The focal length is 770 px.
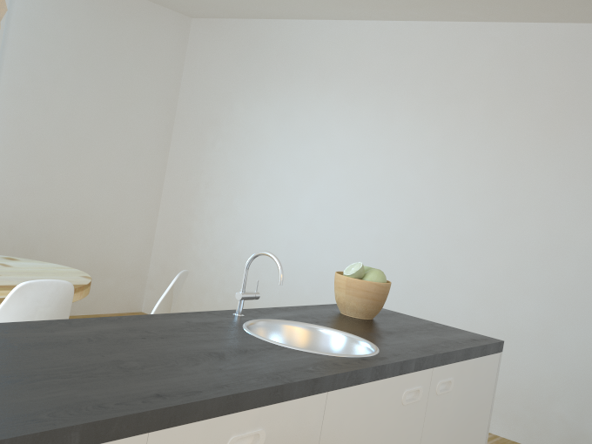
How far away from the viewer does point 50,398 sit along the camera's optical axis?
1.33 metres

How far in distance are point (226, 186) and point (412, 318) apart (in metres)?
3.71

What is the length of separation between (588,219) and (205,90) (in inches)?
133

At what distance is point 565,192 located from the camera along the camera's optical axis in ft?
16.3

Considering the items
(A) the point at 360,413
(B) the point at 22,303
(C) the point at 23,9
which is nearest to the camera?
(A) the point at 360,413

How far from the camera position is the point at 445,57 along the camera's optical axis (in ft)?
17.9

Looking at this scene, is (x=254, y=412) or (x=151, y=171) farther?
(x=151, y=171)

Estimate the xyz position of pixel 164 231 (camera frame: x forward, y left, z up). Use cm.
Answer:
(689, 118, -8)

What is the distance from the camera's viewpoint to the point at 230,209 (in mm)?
6479

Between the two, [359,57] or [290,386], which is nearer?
[290,386]

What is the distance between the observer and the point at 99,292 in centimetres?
653

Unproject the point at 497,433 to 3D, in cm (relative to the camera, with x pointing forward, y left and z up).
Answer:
(513, -130, -136)

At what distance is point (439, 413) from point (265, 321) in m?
0.61

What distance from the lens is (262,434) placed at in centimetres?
167

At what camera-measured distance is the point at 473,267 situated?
5273mm

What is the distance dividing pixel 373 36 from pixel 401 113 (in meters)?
0.66

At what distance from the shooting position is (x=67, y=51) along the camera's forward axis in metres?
5.81

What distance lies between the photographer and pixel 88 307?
21.2ft

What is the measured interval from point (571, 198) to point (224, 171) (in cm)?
286

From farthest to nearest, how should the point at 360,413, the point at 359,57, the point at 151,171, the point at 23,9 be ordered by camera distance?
the point at 151,171
the point at 359,57
the point at 23,9
the point at 360,413

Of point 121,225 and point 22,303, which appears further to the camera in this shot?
point 121,225

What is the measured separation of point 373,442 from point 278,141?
14.2ft

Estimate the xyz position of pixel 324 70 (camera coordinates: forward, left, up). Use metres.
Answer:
(6.02, -0.22, 1.20)
